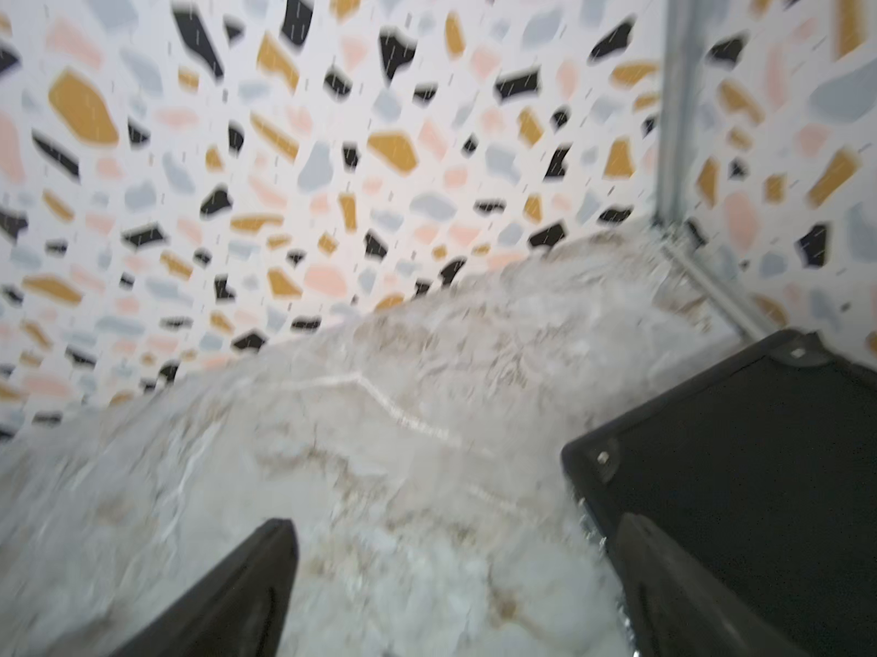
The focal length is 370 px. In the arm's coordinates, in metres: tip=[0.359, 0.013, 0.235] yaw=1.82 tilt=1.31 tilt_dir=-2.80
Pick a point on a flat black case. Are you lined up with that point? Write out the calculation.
Flat black case: pixel (795, 454)
Spot straight below the gripper: below the image
Error right in the image ≈ 0.159 m
Error up in the image ≈ 0.081 m
Image right, in the arm's axes = (cos(yaw), sin(yaw)) = (cos(1.82), sin(1.82)) = (-0.247, 0.969)
Image up, in the arm's axes = (-sin(yaw), cos(yaw)) = (-0.969, -0.247)
Move = error right × image right + error up × image up = 0.159 × (-0.247, 0.969) + 0.081 × (-0.969, -0.247) = (-0.118, 0.134) m
New position = tip + move = (0.359, 0.013) + (-0.118, 0.134) = (0.241, 0.147) m
Length of the move = √((-0.118)² + 0.134²) = 0.179 m
Lined up (within 0.02 m)? 0.179 ≥ 0.02, so no
